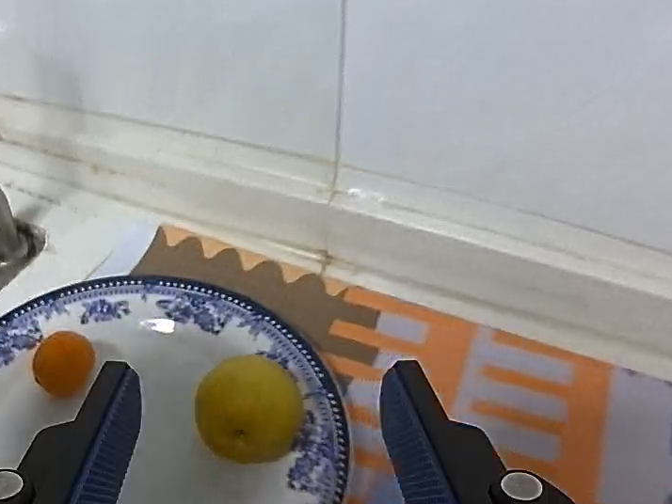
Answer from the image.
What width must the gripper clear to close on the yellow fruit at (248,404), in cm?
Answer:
4.8 centimeters, roughly.
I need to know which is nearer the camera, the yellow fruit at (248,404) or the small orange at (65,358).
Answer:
Should be the yellow fruit.
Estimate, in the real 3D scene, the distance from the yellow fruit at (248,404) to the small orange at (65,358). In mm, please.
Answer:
Roughly 104 millimeters.
